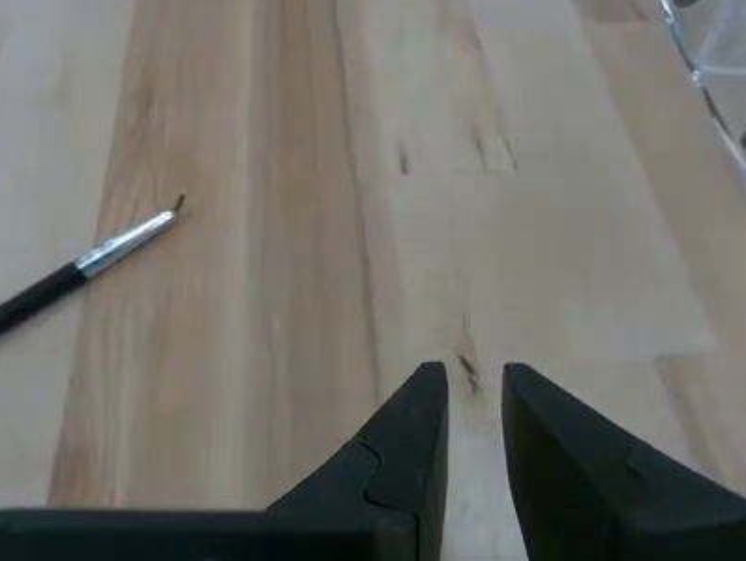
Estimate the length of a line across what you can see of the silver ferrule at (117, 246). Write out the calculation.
Actual size ≈ 3.0 cm
Endpoints: (81, 271), (171, 210)
Apparent size = √((171 - 81)² + (271 - 210)²) = 109 px
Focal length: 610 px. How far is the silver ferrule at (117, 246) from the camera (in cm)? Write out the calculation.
Distance = focal length · actual size / apparent size = 610 · 3.0 / 109 = 16.8 cm
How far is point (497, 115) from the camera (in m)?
0.215
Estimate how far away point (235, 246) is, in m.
0.177
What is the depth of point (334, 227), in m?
0.183
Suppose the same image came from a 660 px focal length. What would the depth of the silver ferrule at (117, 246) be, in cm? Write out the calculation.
Distance = focal length · actual size / apparent size = 660 · 3.0 / 109 = 18.2 cm
